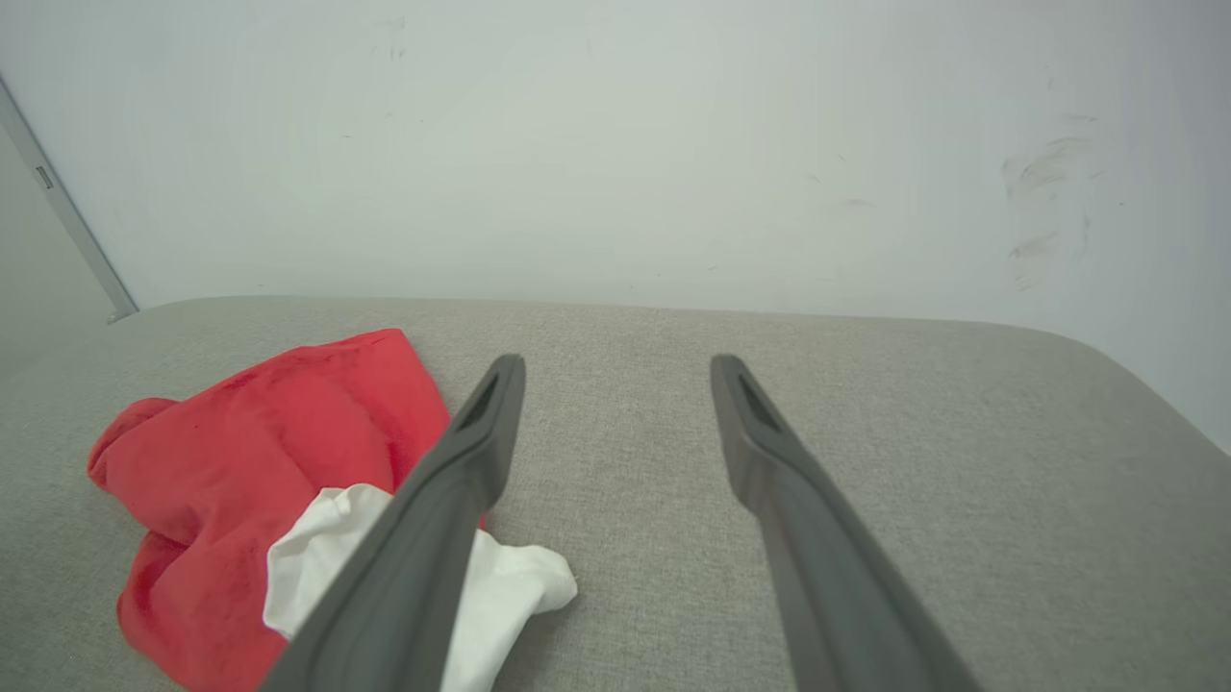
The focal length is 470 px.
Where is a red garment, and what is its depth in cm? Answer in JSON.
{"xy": [215, 462], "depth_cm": 27.0}
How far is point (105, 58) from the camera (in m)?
0.617
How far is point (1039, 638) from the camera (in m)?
0.198
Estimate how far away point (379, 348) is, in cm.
39.7
